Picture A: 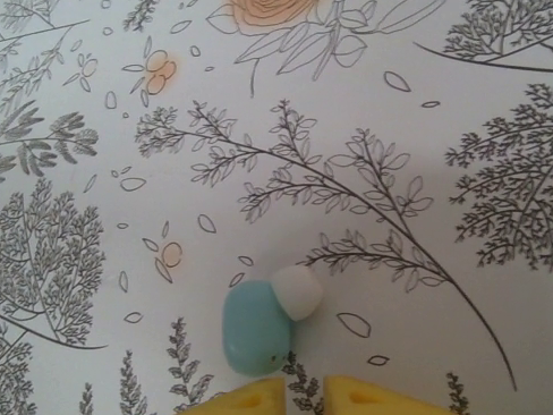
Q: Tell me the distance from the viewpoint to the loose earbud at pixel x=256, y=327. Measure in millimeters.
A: roughly 100 millimeters
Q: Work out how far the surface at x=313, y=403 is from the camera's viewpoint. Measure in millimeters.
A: roughly 96 millimeters
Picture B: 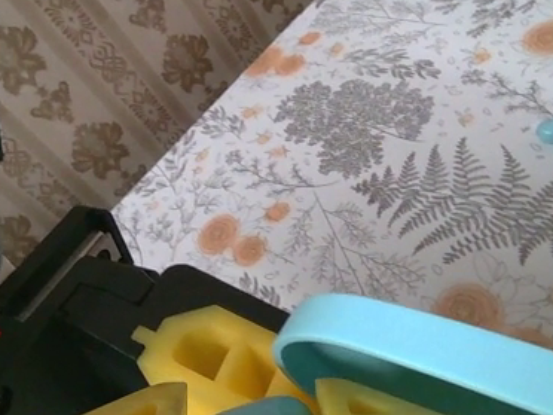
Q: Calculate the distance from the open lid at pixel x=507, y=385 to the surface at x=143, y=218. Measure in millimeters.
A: roughly 511 millimeters
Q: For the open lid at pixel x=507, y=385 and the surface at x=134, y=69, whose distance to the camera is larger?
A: the surface at x=134, y=69
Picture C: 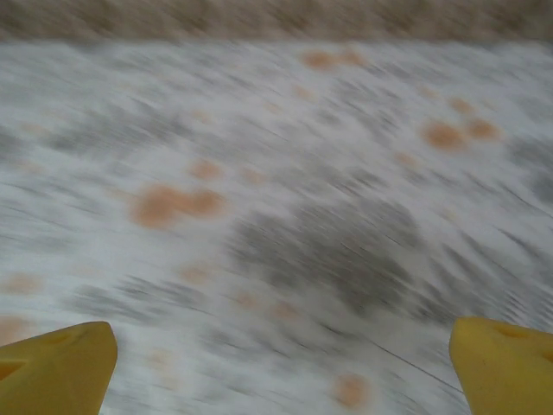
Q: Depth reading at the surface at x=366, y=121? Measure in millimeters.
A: roughly 351 millimeters
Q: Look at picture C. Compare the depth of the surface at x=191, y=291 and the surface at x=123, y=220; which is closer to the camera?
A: the surface at x=191, y=291
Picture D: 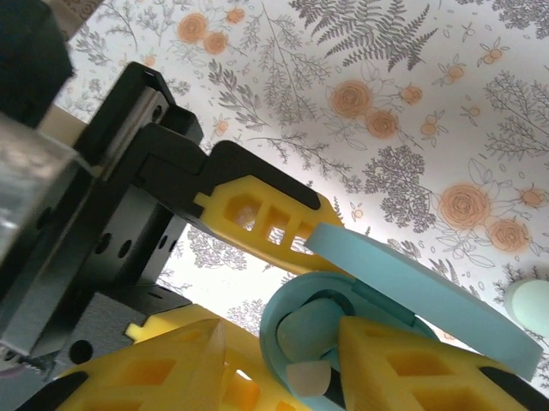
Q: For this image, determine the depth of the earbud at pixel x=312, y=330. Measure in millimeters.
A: roughly 95 millimeters
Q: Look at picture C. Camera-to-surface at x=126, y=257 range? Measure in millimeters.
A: roughly 272 millimeters
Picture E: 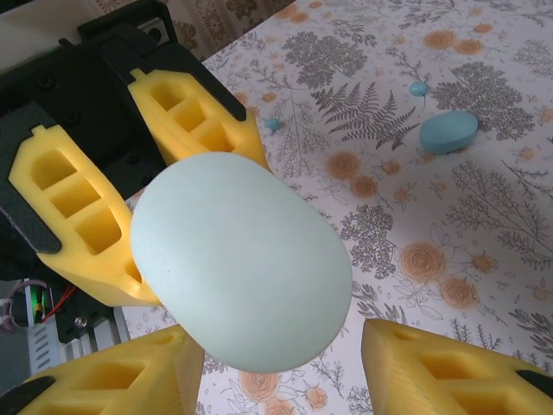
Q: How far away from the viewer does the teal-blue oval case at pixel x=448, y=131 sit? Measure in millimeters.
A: roughly 366 millimeters
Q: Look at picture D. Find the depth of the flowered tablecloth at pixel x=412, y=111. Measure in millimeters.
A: roughly 319 millimeters
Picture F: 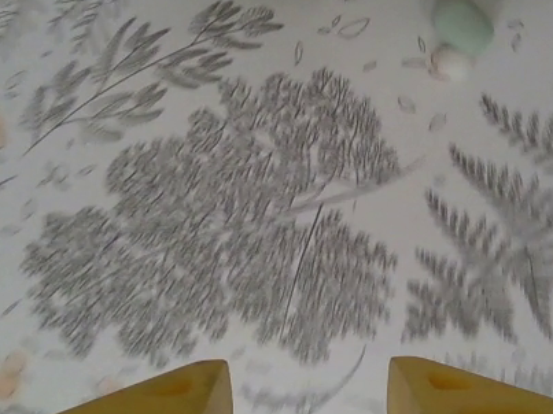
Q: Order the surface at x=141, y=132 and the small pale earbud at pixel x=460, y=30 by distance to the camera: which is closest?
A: the small pale earbud at pixel x=460, y=30
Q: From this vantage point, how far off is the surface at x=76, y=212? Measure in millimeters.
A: roughly 212 millimeters
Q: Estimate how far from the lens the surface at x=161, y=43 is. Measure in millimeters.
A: roughly 195 millimeters
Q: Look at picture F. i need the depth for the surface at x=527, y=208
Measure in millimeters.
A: roughly 180 millimeters
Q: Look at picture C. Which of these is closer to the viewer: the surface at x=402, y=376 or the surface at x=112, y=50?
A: the surface at x=402, y=376
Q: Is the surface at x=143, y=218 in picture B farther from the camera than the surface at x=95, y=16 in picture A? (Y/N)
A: Y
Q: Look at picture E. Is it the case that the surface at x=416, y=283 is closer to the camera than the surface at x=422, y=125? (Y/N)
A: Y
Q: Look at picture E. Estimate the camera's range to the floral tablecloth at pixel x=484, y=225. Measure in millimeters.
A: roughly 332 millimeters
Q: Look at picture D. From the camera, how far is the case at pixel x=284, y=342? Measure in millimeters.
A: roughly 96 millimeters
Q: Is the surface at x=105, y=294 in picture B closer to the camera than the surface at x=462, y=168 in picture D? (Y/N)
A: Y
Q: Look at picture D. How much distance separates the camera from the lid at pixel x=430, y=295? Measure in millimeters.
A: roughly 71 millimeters
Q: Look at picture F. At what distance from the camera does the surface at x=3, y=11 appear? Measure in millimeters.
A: roughly 205 millimeters
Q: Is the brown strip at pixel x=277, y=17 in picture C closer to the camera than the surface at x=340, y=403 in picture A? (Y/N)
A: N
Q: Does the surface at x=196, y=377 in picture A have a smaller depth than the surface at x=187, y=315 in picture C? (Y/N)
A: Y
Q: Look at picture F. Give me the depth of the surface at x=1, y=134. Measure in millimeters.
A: roughly 213 millimeters
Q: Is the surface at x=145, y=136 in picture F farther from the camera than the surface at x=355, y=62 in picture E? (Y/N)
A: N
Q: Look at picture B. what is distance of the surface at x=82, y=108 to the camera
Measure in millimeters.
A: roughly 604 millimeters
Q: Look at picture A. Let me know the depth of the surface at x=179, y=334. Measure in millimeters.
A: roughly 120 millimeters
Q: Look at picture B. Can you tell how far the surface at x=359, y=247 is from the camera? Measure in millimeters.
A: roughly 417 millimeters
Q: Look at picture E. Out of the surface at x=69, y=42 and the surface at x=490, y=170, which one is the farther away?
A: the surface at x=490, y=170
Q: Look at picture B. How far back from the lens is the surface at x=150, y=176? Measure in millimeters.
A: roughly 589 millimeters
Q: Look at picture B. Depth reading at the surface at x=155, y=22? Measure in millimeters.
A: roughly 619 millimeters
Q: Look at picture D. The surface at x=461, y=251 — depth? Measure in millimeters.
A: roughly 290 millimeters
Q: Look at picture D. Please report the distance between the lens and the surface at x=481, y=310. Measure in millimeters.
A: roughly 67 millimeters
